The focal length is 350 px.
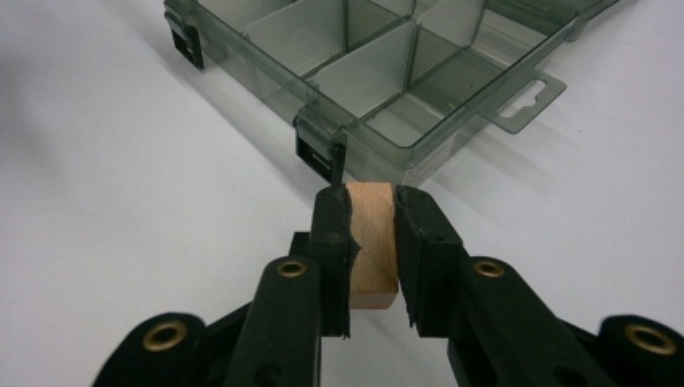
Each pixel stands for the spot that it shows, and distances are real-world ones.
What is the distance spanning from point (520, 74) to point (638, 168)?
0.08 metres

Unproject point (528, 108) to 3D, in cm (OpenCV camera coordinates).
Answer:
(7.5, -3.4, 14.0)

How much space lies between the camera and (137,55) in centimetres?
21.9

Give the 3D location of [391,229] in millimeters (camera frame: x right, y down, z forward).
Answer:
(13, 10, 93)

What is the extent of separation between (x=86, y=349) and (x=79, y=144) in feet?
0.35

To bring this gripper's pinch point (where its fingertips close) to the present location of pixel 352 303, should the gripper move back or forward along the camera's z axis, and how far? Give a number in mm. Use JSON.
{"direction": "back", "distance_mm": 17}

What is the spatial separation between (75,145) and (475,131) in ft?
0.65

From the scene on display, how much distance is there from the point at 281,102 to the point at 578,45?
0.629 ft

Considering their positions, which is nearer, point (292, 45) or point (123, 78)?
point (292, 45)

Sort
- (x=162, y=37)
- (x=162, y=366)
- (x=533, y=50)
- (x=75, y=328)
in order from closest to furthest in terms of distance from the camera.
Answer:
(x=162, y=366)
(x=75, y=328)
(x=533, y=50)
(x=162, y=37)

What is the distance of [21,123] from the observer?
0.614 feet

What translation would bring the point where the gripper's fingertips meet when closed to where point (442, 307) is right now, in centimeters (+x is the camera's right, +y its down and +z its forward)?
(1.3, 1.8, -3.7)

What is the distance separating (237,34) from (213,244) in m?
0.09

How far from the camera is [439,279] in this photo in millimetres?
73

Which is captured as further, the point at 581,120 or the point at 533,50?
the point at 581,120

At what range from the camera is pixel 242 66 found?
179mm

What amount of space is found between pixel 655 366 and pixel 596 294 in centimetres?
10.0

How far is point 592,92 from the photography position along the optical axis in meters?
0.20

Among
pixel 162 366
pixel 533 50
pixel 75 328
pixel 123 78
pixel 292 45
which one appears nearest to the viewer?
pixel 162 366

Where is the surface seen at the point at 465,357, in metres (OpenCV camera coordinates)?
(0.024, 0.032, 0.067)

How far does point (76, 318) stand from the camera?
0.13 metres

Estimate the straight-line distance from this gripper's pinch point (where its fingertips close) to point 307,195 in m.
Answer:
0.05

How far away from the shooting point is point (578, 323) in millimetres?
124

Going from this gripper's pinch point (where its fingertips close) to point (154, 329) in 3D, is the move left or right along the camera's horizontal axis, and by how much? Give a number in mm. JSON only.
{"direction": "left", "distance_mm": 40}

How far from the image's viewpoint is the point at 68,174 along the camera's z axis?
0.17 meters

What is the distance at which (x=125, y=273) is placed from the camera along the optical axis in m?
0.14
